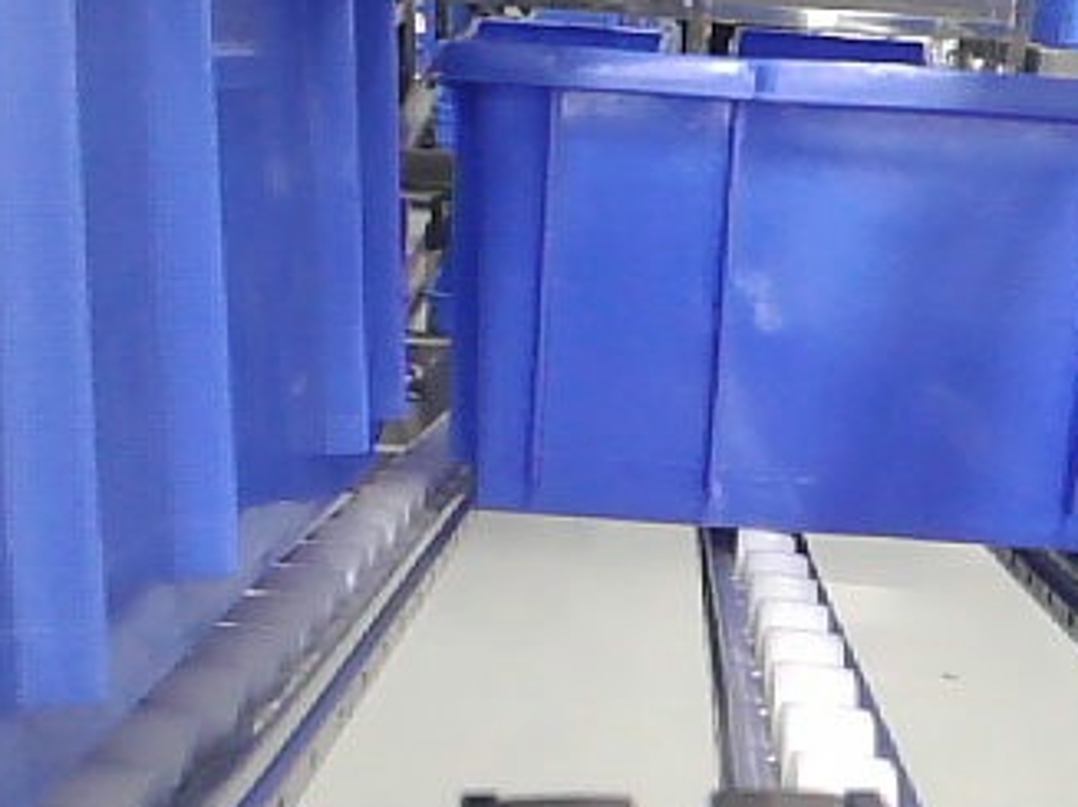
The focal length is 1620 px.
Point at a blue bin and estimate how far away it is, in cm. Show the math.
Pixel: (918, 301)
Edges: (897, 532), (928, 69)
Size in the image = sqrt((928 - 897)^2 + (532 - 69)^2) = 464 px
Actual size: about 17.0 cm
Distance from the camera = focal length * actual size / size in the image = 1620 * 17.0 / 464 = 59.4 cm
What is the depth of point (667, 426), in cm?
61.5
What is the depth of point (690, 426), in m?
0.62
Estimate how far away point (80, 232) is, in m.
0.24
